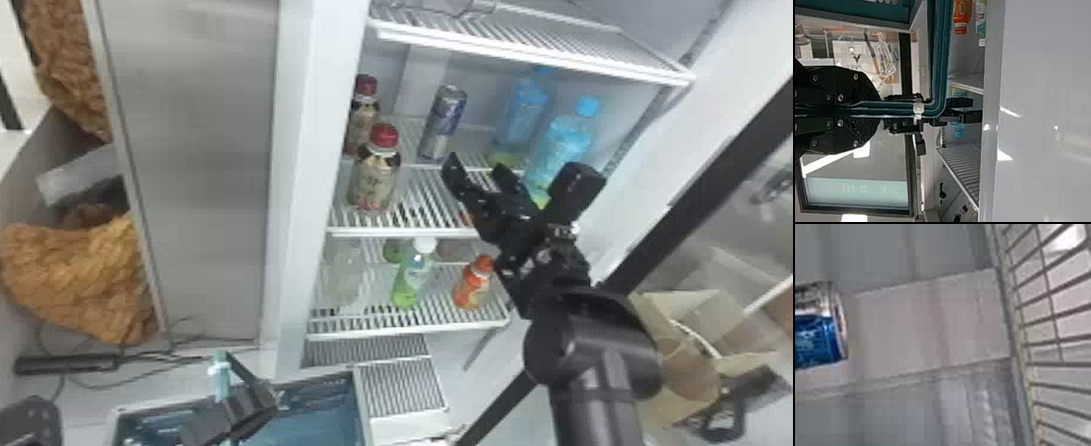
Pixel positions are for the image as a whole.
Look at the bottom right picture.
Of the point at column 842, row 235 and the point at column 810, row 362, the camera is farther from the point at column 842, row 235.
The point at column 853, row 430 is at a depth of 440 mm.
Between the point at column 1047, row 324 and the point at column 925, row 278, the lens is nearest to the point at column 1047, row 324.
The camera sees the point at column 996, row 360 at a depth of 444 mm.
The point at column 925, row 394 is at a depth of 450 mm.
